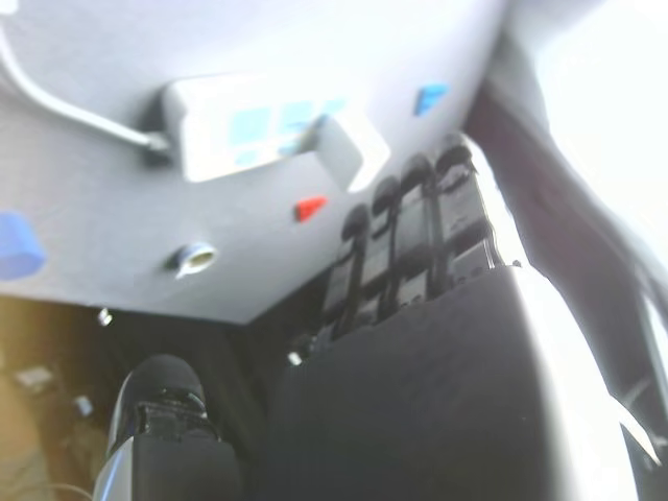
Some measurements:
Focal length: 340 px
(1) Which is the closer of the two, point (624, 289) or point (40, 67)? Return JSON.
Solution: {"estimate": "point (40, 67)"}
(2) How far is point (243, 240) from me, looking through this camera in mm? Roughly is fine. Return JSON.
Solution: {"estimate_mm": 479}
(3) what depth is point (233, 212) at
Measure in mm. Roughly is fine. Return JSON.
Solution: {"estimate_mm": 404}
(4) Of point (297, 196) and point (214, 25), which lies nearer to the camera? Return JSON.
Solution: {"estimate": "point (214, 25)"}
(5) Estimate depth: point (193, 236). Measure in mm. Roughly is fine. Return JSON.
Solution: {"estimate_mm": 392}
(6) What's the distance between point (214, 25) and point (193, 236) in mm? Roughly is fine. Return JSON.
Solution: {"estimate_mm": 233}
